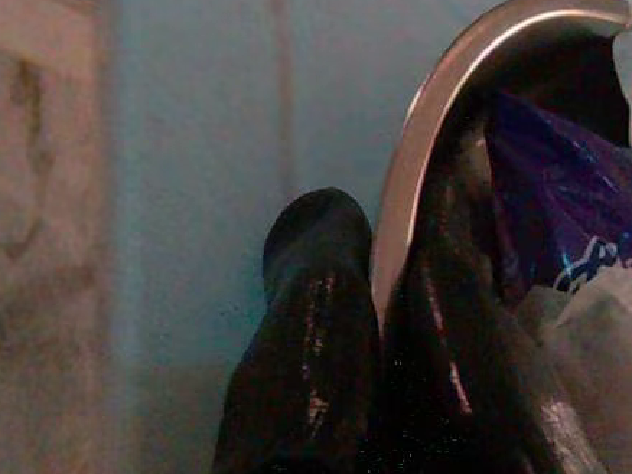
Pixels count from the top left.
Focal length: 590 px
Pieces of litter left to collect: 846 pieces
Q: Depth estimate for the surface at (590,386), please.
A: 0.092 metres
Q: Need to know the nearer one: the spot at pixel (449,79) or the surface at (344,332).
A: The surface at (344,332)
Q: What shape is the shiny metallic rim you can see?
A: A curved arc
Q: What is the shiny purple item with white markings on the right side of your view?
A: It looks like a plastic wrapper or packet.
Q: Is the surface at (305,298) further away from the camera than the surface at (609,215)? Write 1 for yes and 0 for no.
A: 0
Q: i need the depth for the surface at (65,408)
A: 0.720 metres
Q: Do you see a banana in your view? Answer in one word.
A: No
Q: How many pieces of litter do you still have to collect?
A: I still have 846 pieces of litter to collect.
